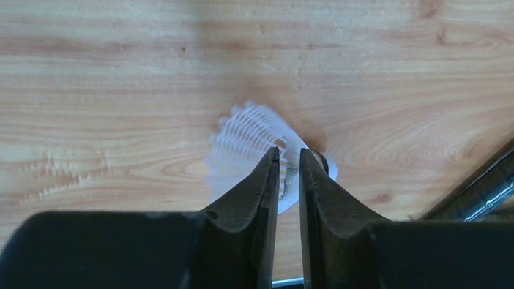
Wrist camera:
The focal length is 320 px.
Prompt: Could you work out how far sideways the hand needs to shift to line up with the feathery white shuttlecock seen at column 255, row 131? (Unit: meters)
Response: To line the gripper up with the feathery white shuttlecock seen at column 255, row 131, it needs to move 0.021 meters to the left.

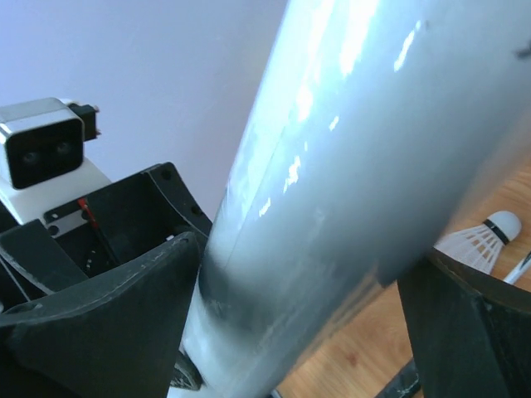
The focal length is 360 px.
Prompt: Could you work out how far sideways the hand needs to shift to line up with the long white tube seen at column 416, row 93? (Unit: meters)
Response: To line the gripper up with the long white tube seen at column 416, row 93, it needs to move 0.029 meters to the right.

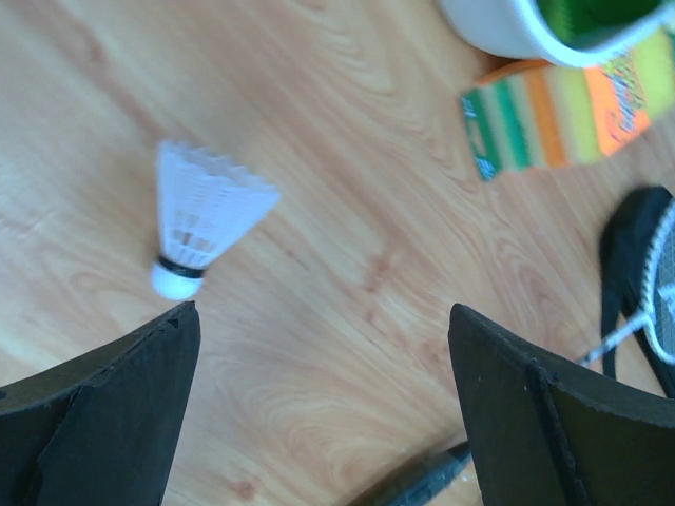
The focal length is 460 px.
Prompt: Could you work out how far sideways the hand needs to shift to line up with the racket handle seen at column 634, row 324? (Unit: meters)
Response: To line the gripper up with the racket handle seen at column 634, row 324, it needs to move 0.289 meters to the right.

